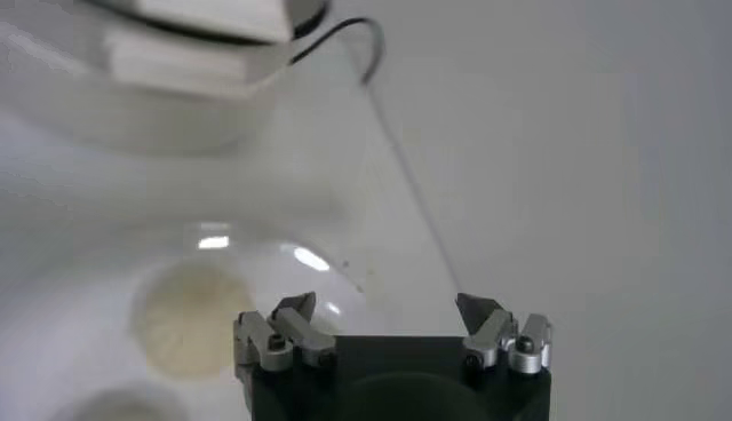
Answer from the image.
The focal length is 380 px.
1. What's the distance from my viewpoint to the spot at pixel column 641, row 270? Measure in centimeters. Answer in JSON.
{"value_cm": 32.6}
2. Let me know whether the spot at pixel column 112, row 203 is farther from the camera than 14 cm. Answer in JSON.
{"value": true}
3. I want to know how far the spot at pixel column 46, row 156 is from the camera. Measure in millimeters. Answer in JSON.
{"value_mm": 289}
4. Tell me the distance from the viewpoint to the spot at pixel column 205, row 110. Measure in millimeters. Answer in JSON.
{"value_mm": 351}
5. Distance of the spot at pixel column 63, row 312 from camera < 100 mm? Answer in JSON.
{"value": false}
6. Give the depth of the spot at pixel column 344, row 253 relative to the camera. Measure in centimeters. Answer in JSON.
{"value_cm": 36.5}
